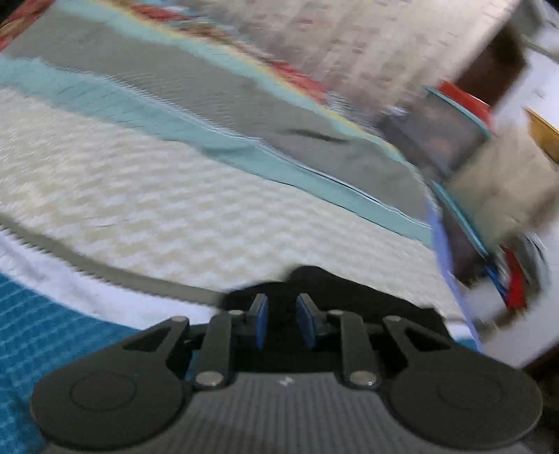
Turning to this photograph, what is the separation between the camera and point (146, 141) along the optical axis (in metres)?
0.340

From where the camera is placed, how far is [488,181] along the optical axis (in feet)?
2.255

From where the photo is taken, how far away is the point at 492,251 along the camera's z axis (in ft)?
2.172

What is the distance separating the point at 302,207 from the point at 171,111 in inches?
11.84

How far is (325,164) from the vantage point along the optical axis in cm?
58.5

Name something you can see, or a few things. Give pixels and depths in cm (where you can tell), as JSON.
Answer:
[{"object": "black pants", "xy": [366, 299]}, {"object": "beige cushion", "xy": [499, 195], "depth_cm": 65.1}, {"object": "patterned bedspread", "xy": [175, 195], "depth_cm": 31.1}, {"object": "dark storage box", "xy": [441, 139], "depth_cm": 95.7}]

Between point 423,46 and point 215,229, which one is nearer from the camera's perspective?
point 215,229

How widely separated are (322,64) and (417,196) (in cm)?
80.7

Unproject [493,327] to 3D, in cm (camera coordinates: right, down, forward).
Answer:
(71.4, 30.0, 65.8)

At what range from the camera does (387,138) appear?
116.6 cm

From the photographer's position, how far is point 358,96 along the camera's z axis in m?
1.187

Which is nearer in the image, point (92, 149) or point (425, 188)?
point (92, 149)

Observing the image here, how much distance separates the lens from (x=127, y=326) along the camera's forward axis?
17.9 cm

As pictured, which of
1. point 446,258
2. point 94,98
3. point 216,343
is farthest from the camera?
point 446,258

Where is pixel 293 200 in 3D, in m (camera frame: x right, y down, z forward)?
(0.012, -0.072, 0.465)

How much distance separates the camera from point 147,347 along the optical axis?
0.075 m

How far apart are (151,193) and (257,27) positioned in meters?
1.074

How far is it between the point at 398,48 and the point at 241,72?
95.5cm
